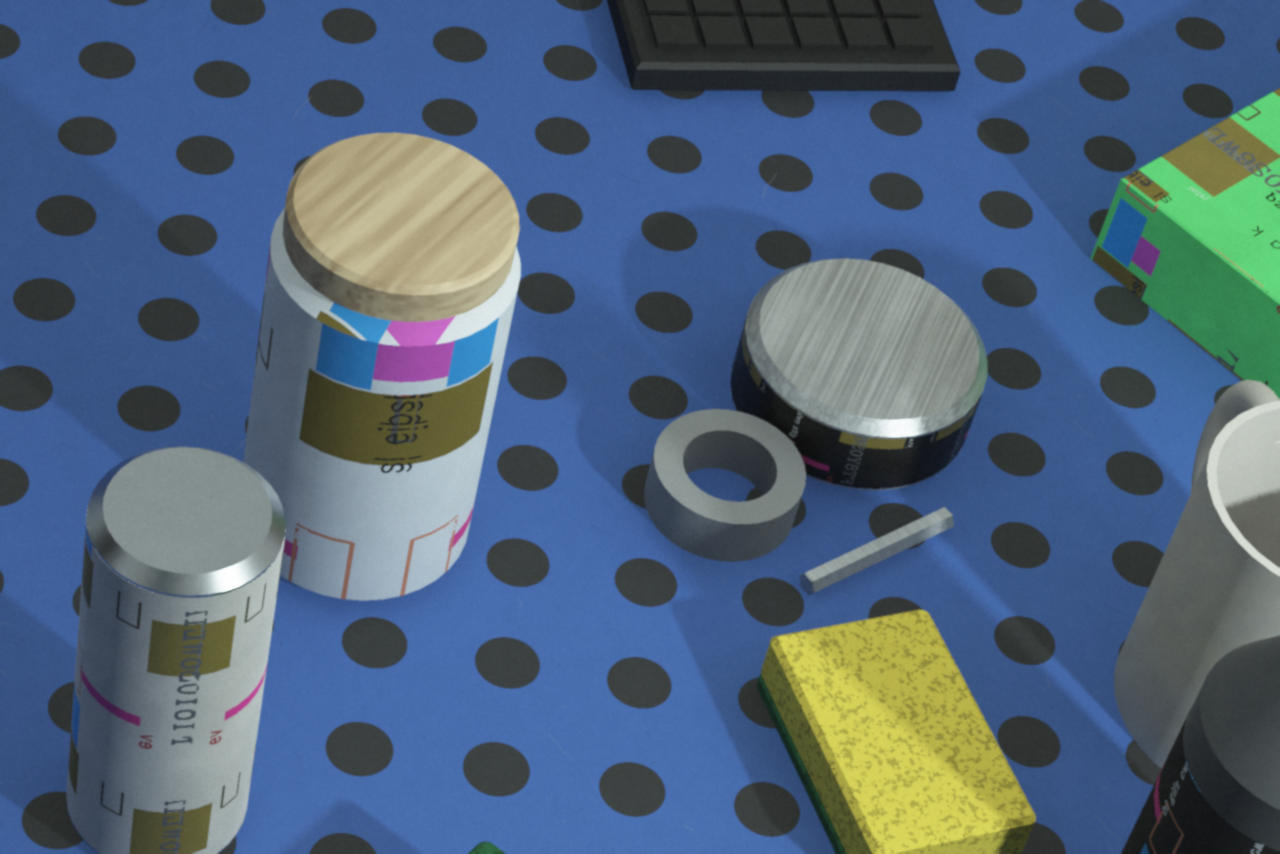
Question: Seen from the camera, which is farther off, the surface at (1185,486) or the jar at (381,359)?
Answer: That would be the surface at (1185,486).

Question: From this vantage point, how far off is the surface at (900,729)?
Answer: Close to 98.1 centimetres.

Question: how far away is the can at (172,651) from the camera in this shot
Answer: About 85.0 centimetres from the camera.

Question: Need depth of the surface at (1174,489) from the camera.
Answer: Roughly 111.0 centimetres.

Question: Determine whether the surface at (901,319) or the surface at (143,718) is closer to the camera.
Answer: That's the surface at (143,718).

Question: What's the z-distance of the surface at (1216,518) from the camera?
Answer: Close to 96.1 centimetres.

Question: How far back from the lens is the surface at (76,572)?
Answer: The surface at (76,572) sits about 100.0 centimetres away.

